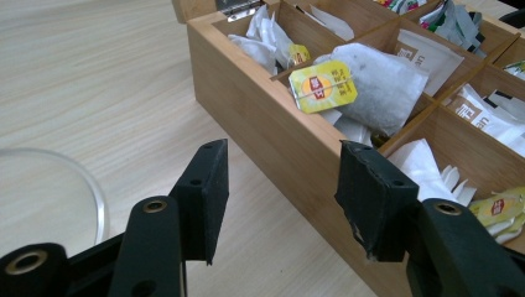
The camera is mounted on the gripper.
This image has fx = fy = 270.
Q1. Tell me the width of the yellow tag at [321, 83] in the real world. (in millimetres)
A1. 32 mm.

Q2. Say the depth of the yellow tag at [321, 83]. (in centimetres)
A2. 14.7 cm.

